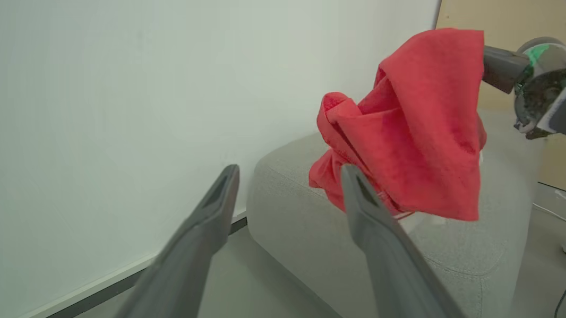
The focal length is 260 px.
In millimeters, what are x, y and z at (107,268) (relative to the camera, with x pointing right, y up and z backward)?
(-413, -259, -593)

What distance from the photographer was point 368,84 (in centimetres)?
113.0

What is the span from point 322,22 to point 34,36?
707mm

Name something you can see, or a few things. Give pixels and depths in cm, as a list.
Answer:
- clothing [420,131]: 18.3 cm
- tan board [521,3]: 97.9 cm
- seat [457,250]: 38.7 cm

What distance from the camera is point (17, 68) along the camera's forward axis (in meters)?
0.392

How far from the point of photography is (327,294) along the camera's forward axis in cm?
48.4

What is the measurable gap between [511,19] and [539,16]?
100 millimetres

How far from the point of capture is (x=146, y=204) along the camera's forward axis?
2.013 feet

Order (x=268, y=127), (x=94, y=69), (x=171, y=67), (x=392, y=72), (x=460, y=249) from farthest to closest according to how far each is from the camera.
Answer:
(x=268, y=127) > (x=171, y=67) > (x=94, y=69) > (x=460, y=249) > (x=392, y=72)

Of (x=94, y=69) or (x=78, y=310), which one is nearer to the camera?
(x=94, y=69)

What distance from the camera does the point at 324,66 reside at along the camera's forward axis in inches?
35.01

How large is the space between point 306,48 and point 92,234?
755 millimetres

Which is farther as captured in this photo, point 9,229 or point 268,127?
point 268,127

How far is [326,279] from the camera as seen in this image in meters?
0.481

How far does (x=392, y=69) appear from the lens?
202mm

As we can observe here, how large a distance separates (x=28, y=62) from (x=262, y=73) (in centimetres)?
48.6

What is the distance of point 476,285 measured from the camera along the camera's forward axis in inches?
13.99

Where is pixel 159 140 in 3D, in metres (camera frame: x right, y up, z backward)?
(-0.280, 0.043, -0.587)
